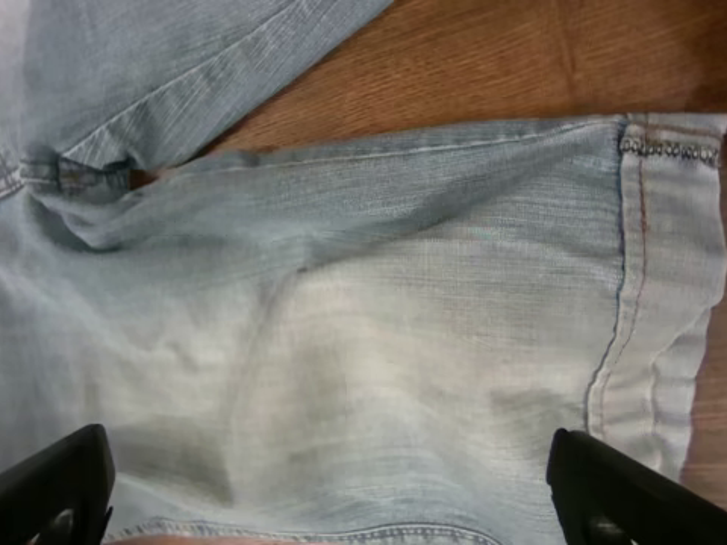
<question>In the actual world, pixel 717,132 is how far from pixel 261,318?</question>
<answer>20.9cm</answer>
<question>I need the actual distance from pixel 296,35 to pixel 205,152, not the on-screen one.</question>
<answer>7.2cm</answer>
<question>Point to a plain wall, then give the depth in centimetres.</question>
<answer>This image doesn't seem to have a plain wall in it.</answer>
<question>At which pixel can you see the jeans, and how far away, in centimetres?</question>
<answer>361,318, 23.4cm</answer>
